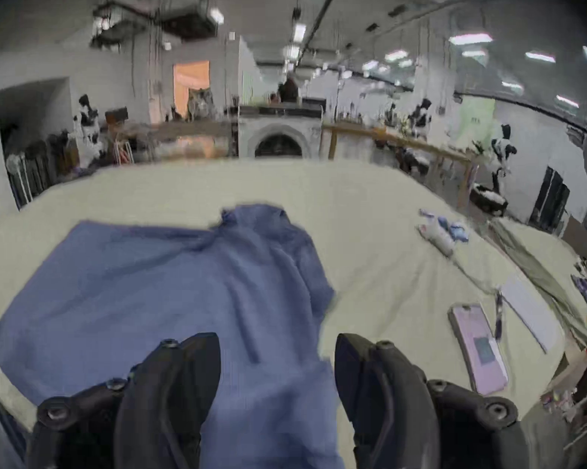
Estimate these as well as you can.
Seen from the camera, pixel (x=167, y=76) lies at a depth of 434.6 cm.
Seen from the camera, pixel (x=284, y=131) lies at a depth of 138.7 cm.
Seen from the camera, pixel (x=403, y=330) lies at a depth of 26.5 cm.
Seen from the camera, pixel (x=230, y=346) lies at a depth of 23.4 cm.
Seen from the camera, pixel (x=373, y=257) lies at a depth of 40.5 cm.
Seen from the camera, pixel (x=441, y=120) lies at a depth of 151.5 cm.
